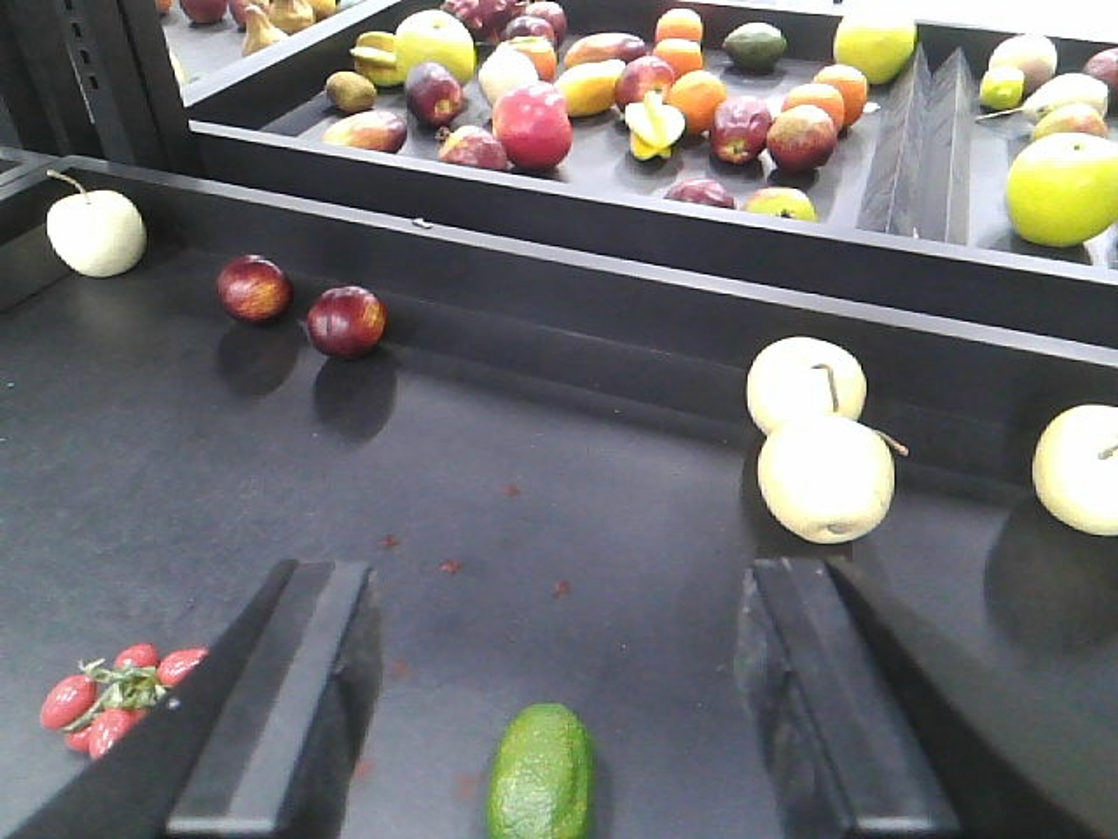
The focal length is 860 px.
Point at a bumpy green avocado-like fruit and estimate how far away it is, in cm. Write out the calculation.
Pixel: (544, 773)
Edges: (491, 770), (594, 770)
Size in pixels = 594 - 491 = 103 px
Real size ~ 4.9 cm
Depth = focal length * real size / size in pixels = 860 * 4.9 / 103 = 40.9 cm
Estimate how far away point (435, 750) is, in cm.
45.6
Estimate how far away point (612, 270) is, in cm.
72.5
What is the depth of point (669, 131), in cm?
101.7
